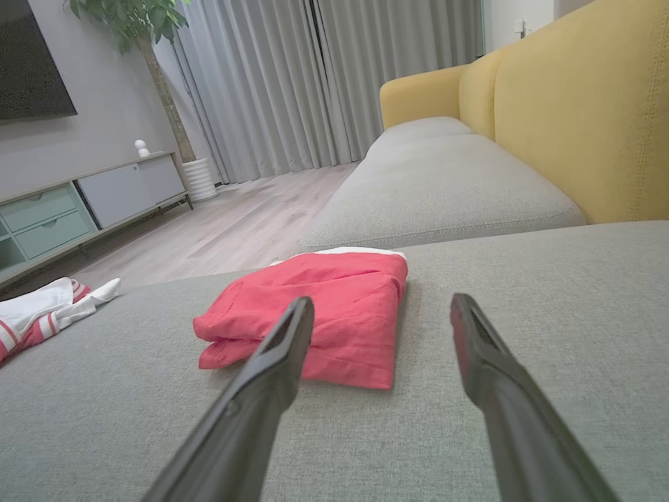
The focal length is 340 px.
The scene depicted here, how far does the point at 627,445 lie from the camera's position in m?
0.151

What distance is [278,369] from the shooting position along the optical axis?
0.079 m

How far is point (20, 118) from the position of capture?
86.94 inches

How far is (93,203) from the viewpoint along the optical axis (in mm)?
2275

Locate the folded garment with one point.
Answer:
(320, 314)

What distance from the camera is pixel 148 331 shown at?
388 mm

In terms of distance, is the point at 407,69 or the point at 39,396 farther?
the point at 407,69

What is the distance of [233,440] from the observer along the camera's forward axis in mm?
63

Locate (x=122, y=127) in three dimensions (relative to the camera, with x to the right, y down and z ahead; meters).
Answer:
(-1.682, -0.975, 3.002)

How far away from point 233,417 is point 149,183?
3009 millimetres

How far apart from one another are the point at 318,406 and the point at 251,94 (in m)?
3.965

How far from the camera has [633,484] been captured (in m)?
0.136

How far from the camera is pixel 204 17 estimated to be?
355.3cm

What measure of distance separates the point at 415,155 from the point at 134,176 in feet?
7.311

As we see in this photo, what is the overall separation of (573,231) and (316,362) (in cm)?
37.2

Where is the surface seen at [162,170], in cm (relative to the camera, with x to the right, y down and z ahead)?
(-131.9, -61.7, 287.8)

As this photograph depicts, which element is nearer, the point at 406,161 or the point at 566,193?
the point at 566,193

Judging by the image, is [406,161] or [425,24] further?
[425,24]
